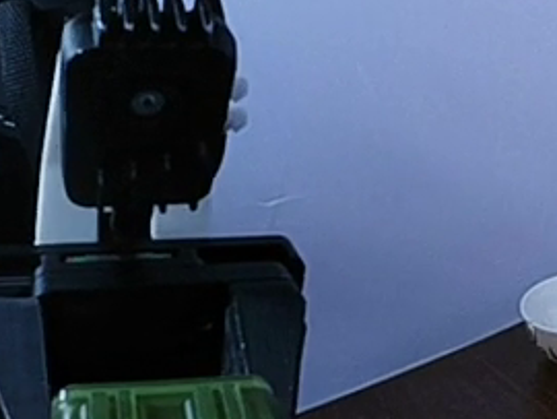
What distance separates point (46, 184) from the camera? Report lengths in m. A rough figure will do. ~0.19 m
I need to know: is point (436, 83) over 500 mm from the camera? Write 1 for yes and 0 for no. 1
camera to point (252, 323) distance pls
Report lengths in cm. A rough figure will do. ~17 cm
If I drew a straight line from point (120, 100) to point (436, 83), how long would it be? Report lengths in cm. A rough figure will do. ~64 cm
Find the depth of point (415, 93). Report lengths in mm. ~731 mm
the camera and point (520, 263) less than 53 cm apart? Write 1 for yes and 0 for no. 0
